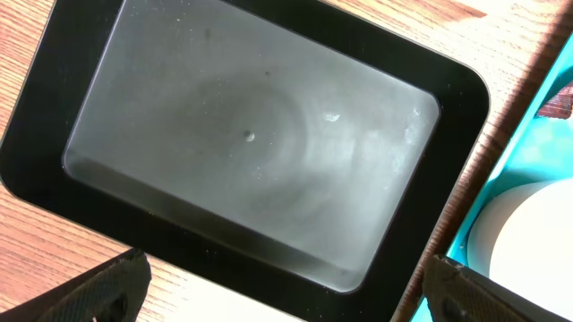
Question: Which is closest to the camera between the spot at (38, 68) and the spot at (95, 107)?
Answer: spot at (38, 68)

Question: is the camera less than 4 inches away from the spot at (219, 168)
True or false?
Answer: false

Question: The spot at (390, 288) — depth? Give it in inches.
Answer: 7.6

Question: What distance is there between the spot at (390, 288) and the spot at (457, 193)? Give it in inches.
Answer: 3.6

